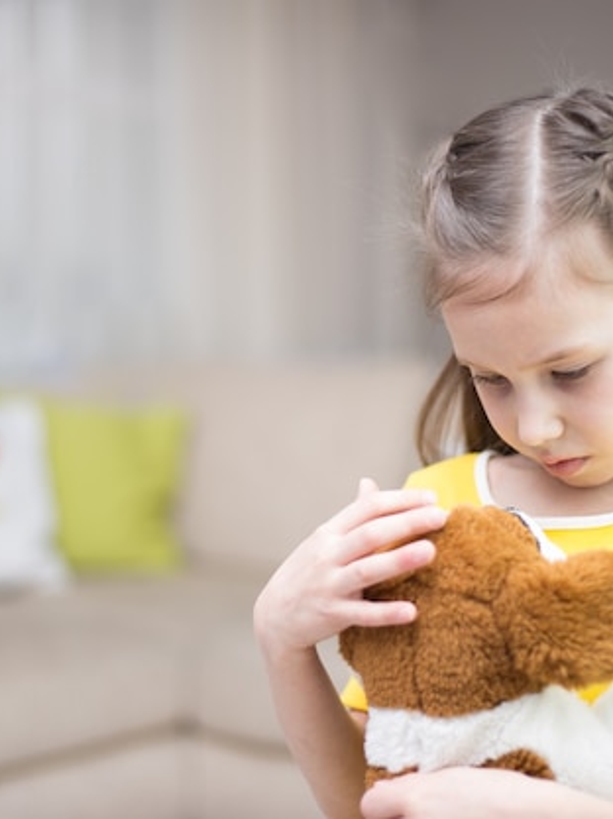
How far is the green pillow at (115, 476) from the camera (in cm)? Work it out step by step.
Opposite edges: (114, 408), (114, 571)
True span ≈ 32.4 cm
Span in the image = 571 - 408 = 163 px
Focal length ≈ 1370 px
Distance = focal length × true span / span in the image = 1370 × 32.4 / 163 = 272.3 cm
